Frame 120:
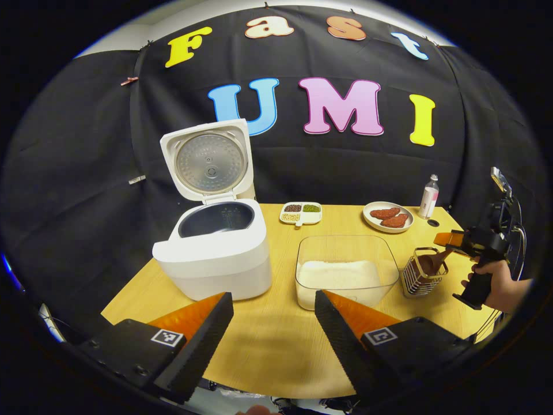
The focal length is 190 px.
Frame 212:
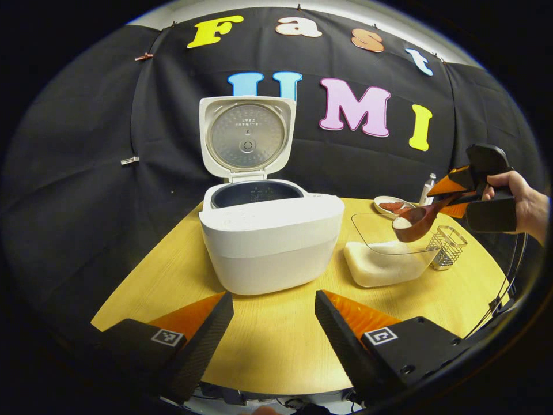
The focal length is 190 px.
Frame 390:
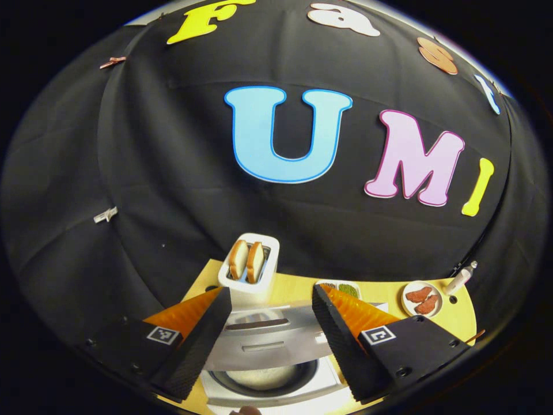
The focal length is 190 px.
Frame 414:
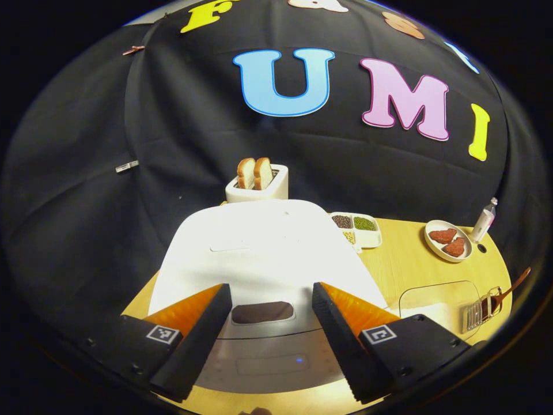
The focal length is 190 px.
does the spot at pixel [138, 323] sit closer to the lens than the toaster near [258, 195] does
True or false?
True.

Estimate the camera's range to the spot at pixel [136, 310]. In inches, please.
Roughly 10.3 inches.

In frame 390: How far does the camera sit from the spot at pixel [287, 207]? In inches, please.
Roughly 21.7 inches.

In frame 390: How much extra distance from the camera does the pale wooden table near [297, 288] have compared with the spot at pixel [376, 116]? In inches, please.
Roughly 6.4 inches.

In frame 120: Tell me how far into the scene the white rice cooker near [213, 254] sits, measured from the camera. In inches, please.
Roughly 10.4 inches.

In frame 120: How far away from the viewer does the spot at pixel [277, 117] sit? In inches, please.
Roughly 27.4 inches.

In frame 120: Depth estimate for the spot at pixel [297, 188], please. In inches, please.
Roughly 32.8 inches.

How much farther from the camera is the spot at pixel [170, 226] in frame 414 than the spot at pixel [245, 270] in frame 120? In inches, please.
18.7 inches.

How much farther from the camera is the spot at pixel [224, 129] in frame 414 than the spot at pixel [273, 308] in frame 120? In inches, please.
9.0 inches.

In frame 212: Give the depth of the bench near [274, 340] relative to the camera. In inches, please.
Roughly 8.5 inches.

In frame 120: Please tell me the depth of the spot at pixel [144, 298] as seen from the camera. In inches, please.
Roughly 13.7 inches.

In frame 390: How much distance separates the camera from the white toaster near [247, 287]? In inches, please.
Roughly 15.0 inches.

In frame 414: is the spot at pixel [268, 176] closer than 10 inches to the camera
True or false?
False.

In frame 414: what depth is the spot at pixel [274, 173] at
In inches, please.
Roughly 20.7 inches.

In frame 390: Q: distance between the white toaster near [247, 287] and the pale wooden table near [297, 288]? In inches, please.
Roughly 9.2 inches.

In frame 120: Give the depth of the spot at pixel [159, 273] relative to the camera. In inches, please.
Roughly 17.8 inches.

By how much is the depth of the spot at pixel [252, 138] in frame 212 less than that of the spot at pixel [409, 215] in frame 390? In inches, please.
2.7 inches.

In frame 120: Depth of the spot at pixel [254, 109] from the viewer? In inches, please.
Roughly 27.0 inches.

